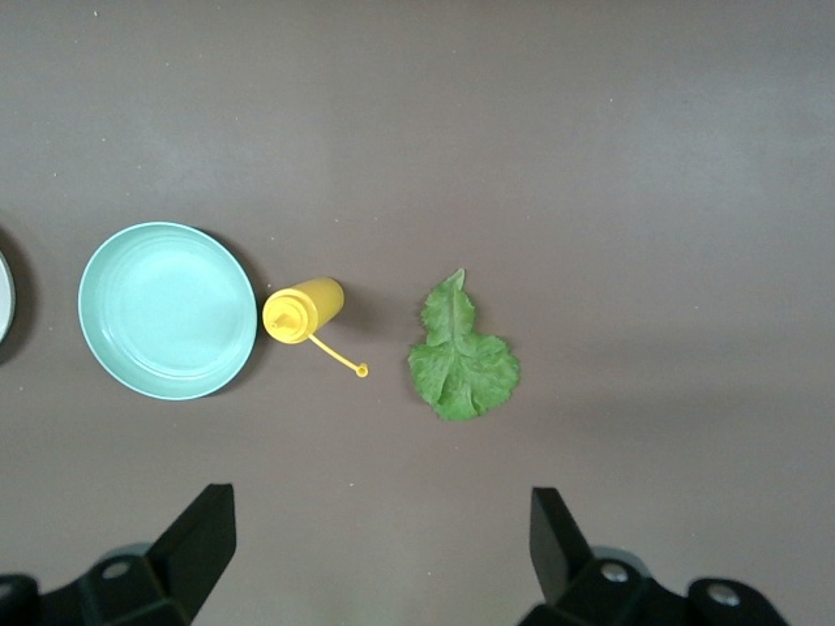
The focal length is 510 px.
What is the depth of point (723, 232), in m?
0.54
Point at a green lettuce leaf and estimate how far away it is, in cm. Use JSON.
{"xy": [465, 371], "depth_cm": 56.5}
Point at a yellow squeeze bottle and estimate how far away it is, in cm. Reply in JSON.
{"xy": [303, 307], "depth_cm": 42.1}
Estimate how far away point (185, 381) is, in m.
0.57
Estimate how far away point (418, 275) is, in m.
0.56
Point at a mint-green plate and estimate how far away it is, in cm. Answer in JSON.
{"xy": [166, 299], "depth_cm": 56.5}
